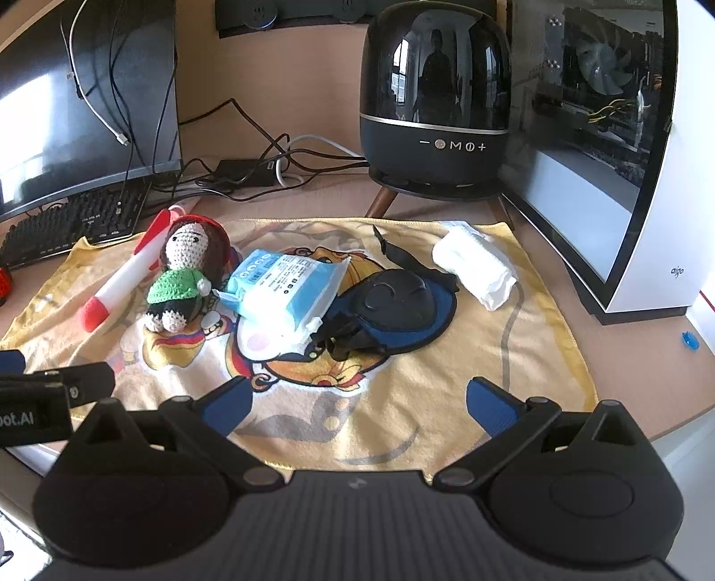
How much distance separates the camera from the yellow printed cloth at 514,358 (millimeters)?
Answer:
The depth is 262 millimeters.
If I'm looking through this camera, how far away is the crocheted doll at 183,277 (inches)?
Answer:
11 inches or so.
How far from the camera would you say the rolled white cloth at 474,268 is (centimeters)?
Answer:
It's about 31 centimeters away.
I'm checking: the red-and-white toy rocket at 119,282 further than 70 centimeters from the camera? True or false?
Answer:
false
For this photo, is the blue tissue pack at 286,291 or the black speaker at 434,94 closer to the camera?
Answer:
The blue tissue pack is nearer the lens.
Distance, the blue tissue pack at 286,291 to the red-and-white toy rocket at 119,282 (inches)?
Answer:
Estimated: 8 inches.
